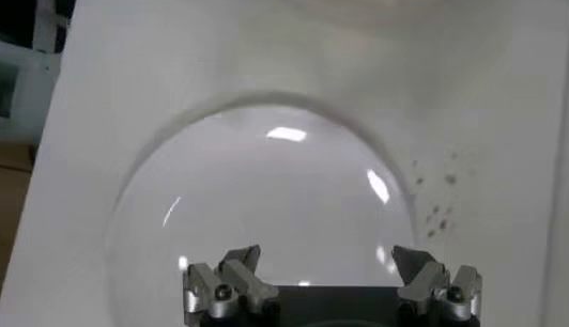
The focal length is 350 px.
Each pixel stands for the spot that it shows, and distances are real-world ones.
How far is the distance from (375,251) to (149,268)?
0.24 m

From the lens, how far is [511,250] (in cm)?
41.4

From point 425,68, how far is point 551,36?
0.633ft

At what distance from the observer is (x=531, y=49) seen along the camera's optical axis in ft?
1.44

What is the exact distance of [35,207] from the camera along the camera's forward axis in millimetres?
361

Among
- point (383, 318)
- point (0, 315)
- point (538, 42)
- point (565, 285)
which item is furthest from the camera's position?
point (538, 42)

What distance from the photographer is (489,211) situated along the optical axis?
415 millimetres

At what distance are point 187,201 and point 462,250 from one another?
32.6 centimetres

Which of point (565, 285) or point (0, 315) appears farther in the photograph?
point (565, 285)

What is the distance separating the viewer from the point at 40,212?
0.36 metres

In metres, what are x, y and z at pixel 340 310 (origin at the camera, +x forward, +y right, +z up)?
(0.147, 0.024, -0.063)

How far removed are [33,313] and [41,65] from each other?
675 mm

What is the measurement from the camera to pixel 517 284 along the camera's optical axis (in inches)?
16.18

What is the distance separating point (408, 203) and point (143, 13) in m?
0.36

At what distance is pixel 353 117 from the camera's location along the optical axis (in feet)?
1.33

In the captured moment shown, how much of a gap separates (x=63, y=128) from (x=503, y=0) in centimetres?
54.4

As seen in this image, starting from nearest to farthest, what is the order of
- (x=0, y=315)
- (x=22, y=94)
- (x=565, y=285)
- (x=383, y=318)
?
1. (x=383, y=318)
2. (x=0, y=315)
3. (x=565, y=285)
4. (x=22, y=94)

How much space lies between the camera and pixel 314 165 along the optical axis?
15.14 inches

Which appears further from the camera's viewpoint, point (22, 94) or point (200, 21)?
point (22, 94)

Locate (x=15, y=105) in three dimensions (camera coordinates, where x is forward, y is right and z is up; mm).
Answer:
(842, -609, 132)

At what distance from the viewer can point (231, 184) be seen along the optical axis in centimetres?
37.8

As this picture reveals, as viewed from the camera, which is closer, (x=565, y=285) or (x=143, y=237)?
(x=143, y=237)

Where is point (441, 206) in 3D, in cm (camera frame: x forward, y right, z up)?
(41.0, 19.1, -5.3)
